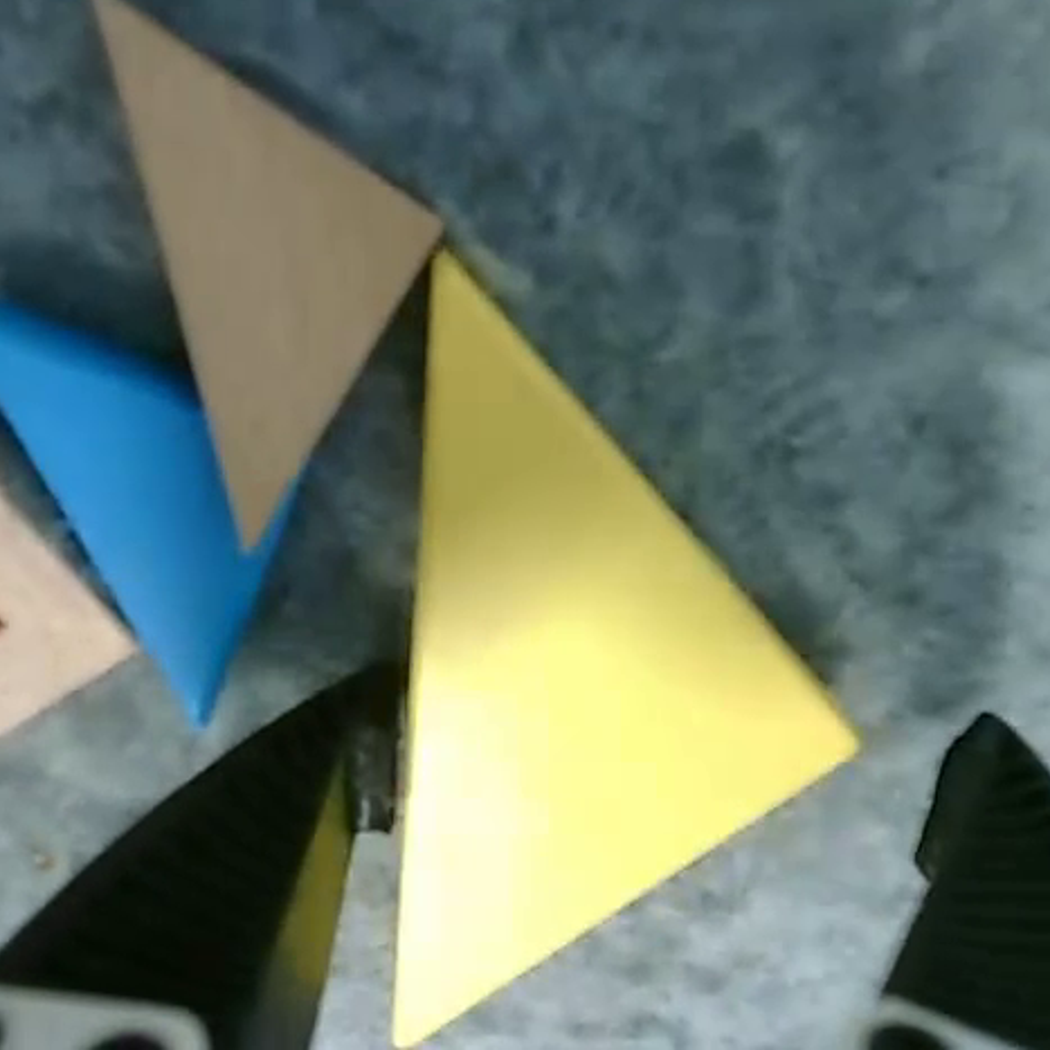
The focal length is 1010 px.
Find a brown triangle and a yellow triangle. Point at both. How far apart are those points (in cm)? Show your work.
Brown triangle: at (293, 250), depth ~ 8.8 cm
Yellow triangle: at (612, 713), depth ~ 10.9 cm
Gap in the image plane ~ 5.4 cm
Depth gap = 10.9 - 8.8 = 2.1 cm
Straight-line distance = sqrt(gap in the image plane**2 + depth gap**2) = sqrt(5.4**2 + 2.1**2) = 5.8 cm
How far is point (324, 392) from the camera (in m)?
0.089
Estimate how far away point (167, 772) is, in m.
0.120
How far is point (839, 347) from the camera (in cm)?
10.3
